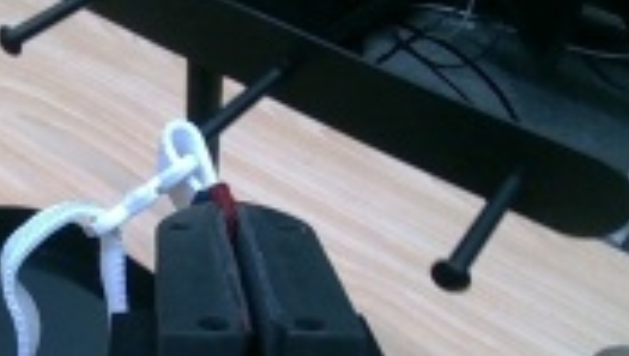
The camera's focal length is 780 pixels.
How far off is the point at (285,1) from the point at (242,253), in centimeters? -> Approx. 160.8cm.
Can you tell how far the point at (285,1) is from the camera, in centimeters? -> Approx. 166.6cm.
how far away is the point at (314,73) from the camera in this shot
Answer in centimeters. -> Approx. 21.3cm.
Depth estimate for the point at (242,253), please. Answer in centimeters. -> Approx. 10.2cm.
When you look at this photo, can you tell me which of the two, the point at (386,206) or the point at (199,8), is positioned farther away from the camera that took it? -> The point at (386,206).
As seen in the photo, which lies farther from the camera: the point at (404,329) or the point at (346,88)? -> The point at (404,329).
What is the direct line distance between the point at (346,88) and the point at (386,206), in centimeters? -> Approx. 25.7cm.
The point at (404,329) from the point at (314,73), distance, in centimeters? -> Approx. 21.1cm.
